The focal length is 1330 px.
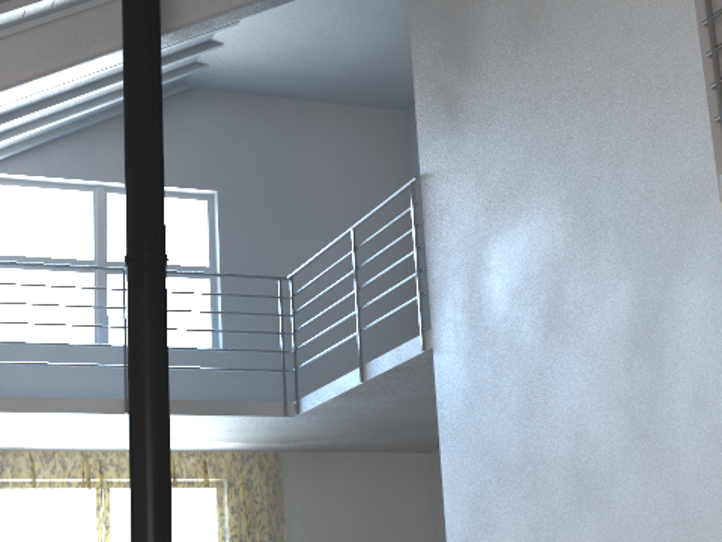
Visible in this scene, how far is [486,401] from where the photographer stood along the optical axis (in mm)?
7065

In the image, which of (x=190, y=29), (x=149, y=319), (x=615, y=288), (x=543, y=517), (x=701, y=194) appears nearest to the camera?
(x=701, y=194)

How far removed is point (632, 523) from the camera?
19.0 feet

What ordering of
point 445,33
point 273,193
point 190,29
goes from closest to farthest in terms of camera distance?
1. point 445,33
2. point 190,29
3. point 273,193

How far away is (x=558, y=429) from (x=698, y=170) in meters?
1.51

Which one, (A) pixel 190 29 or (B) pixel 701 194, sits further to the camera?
(A) pixel 190 29

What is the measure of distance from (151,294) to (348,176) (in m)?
5.33

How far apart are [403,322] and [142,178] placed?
5130 mm

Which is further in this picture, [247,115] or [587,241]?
[247,115]

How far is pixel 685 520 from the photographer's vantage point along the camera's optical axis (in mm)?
5470

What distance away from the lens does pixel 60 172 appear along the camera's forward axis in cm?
1131

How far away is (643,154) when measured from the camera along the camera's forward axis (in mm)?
5903

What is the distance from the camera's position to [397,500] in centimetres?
1170

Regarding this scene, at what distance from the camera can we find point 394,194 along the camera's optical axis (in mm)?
8257

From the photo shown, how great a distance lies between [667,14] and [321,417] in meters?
4.84

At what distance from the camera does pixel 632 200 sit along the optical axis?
5951 millimetres

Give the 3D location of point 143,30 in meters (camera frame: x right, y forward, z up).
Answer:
(-1.25, 7.69, 1.38)

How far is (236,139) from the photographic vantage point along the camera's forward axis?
39.5ft

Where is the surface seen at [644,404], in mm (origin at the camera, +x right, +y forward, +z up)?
(1219, 5775, -575)

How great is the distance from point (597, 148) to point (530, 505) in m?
1.78

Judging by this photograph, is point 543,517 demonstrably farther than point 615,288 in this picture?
Yes

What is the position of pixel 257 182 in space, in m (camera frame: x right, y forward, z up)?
(-0.93, 12.02, 0.79)

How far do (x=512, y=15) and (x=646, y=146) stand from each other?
1490mm
